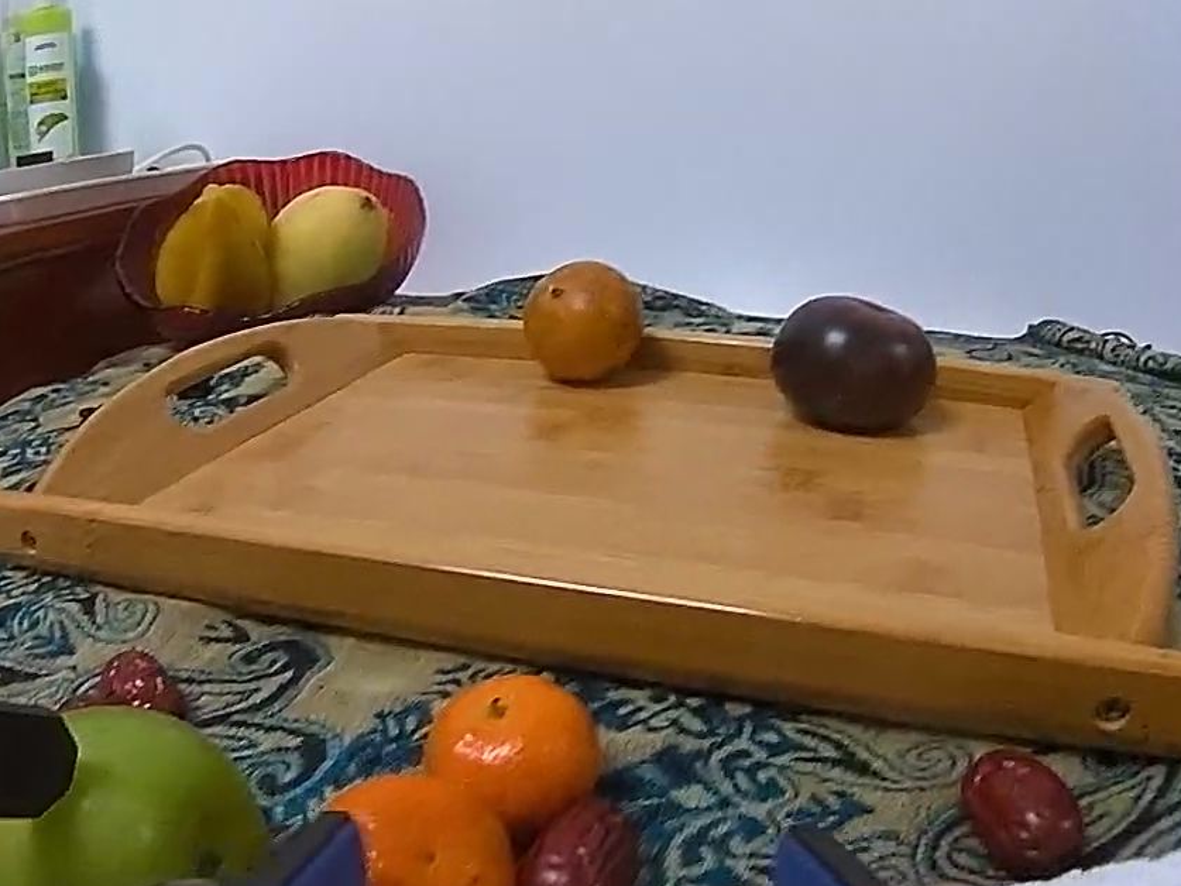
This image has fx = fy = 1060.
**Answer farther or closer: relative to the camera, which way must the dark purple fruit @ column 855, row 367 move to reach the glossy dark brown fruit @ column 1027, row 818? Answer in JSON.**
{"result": "closer"}

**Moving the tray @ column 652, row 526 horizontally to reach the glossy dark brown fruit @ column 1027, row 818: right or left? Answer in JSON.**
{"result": "right"}

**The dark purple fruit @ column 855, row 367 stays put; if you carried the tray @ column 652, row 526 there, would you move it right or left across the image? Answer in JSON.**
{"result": "right"}

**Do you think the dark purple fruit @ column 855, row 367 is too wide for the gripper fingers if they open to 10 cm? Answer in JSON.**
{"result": false}

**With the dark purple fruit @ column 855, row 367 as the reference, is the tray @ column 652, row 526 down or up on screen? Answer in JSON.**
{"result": "down"}

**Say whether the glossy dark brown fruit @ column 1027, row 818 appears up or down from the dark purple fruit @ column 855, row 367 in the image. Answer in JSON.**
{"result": "down"}

